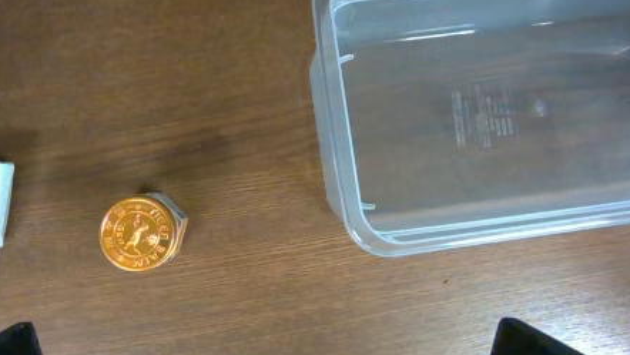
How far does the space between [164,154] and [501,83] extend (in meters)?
0.226

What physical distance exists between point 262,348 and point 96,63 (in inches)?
8.26

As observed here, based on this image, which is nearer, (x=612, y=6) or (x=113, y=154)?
(x=113, y=154)

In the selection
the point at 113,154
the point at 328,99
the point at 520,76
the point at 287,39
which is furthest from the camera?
the point at 520,76

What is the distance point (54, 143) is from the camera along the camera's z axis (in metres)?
0.277

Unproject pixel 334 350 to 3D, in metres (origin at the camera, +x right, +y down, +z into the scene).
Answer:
(0.012, 0.110, 0.295)

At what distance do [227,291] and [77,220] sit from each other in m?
0.104

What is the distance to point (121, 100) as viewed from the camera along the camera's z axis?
0.933 ft

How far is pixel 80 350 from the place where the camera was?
27.2 cm

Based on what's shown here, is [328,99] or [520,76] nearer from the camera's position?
[328,99]

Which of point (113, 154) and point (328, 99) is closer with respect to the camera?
point (328, 99)

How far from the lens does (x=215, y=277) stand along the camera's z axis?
28.6 cm

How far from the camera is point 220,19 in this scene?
0.973ft

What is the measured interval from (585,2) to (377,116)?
15.2 cm

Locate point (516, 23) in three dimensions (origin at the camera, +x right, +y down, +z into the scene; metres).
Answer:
(0.134, -0.103, 0.324)

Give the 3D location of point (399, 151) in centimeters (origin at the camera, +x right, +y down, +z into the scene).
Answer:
(5.4, -1.7, 30.8)

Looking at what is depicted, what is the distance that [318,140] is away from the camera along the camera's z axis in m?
0.301

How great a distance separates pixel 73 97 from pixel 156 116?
54mm

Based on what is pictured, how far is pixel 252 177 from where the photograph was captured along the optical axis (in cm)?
29.3

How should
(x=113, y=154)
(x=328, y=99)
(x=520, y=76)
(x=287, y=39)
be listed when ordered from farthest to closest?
(x=520, y=76), (x=287, y=39), (x=113, y=154), (x=328, y=99)

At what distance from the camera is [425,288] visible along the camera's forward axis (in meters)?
0.306

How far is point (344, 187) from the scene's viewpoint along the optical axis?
0.204 meters

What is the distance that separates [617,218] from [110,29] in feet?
0.980
